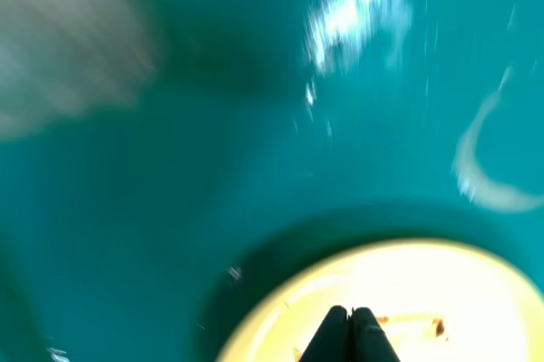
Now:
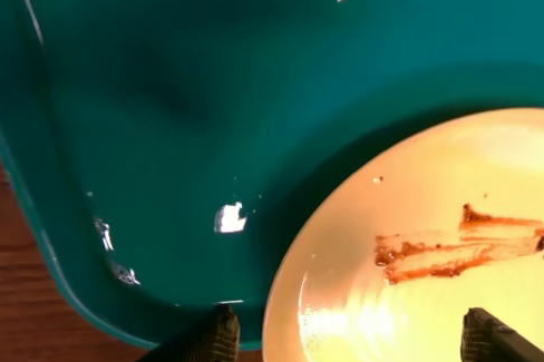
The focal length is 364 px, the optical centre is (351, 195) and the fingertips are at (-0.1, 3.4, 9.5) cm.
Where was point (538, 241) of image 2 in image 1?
[437, 327]
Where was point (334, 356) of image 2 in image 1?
out of view
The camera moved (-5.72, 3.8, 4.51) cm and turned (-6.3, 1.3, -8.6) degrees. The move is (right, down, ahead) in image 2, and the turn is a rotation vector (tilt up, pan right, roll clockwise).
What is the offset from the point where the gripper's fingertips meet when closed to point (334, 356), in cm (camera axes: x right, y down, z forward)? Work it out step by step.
Match in image 1: out of view, so can't triangulate
Depth ~ 17.2 cm
Right of the camera = (x - centre x) * depth / focal length = (334 - 351) * 17.2 / 364 = -0.8 cm
Down from the camera = (y - centre y) * depth / focal length = (356 - 195) * 17.2 / 364 = 7.6 cm
Offset = (right, down, depth) - fingertips = (-0.8, 7.6, 17.2) - (-0.1, 3.4, 9.5) = (-0.7, 4.2, 7.7) cm
Between the fingers? no
